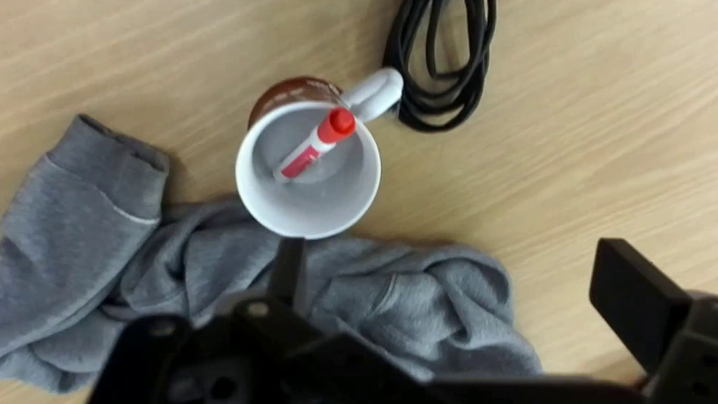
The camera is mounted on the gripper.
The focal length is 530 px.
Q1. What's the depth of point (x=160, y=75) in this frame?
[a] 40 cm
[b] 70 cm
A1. a

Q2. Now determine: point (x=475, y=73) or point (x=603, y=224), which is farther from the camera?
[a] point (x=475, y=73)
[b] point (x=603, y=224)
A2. b

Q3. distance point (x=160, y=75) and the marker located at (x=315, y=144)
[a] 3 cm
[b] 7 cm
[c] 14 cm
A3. c

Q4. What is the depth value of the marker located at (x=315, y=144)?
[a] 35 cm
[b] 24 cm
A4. a

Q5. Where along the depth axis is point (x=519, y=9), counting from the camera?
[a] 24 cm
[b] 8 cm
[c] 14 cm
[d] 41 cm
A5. d

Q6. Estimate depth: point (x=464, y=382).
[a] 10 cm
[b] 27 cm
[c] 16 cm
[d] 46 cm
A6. a

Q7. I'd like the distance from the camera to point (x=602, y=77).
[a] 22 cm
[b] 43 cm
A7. b

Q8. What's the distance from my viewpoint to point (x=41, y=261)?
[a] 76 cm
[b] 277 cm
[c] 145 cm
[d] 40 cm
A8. d

